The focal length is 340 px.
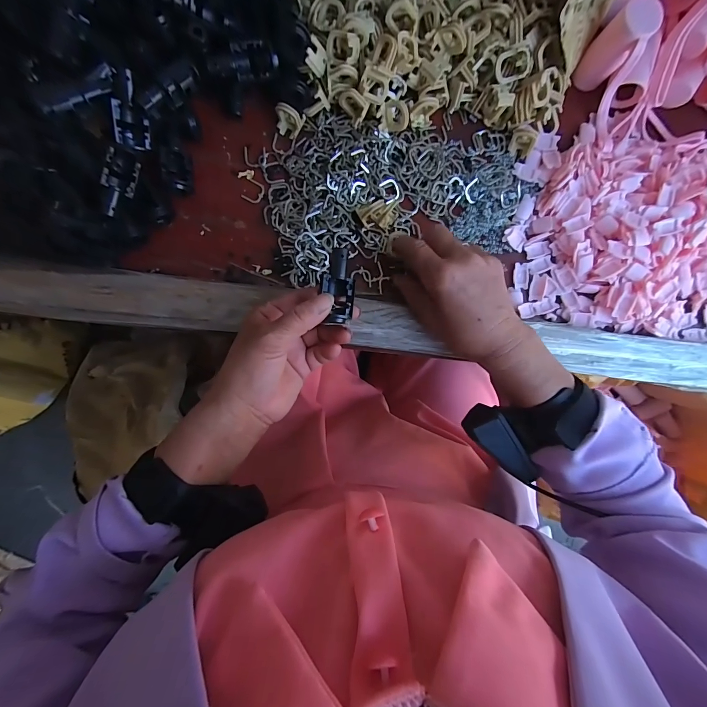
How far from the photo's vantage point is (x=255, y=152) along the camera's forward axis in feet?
0.990

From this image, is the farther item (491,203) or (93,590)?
(491,203)

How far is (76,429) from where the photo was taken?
2.109ft

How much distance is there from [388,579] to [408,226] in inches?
10.72

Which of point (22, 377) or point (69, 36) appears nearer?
point (69, 36)

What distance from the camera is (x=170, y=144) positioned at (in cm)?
28.1

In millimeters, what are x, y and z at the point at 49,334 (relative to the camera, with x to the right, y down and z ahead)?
(-776, -49, 871)

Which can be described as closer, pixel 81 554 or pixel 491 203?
pixel 81 554

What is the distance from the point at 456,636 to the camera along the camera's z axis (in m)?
0.126

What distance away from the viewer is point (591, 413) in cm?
24.3

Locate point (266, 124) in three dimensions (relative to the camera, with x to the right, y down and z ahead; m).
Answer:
(-0.077, -0.204, 0.303)

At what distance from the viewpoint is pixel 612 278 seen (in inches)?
12.09

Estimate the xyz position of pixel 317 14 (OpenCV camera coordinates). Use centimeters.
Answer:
(-3.0, -27.7, 27.9)

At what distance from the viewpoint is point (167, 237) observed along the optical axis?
0.978ft

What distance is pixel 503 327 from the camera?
0.251 metres

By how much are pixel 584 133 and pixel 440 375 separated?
27.9 centimetres

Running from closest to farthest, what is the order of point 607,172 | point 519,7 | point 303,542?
point 303,542, point 519,7, point 607,172

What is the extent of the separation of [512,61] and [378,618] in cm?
40.1

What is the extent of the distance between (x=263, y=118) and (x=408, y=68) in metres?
0.129

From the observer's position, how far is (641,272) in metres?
0.304

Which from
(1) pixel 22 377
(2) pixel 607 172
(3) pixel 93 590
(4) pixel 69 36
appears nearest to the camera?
(3) pixel 93 590

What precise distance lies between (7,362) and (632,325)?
1.171 meters

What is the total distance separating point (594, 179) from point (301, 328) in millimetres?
296
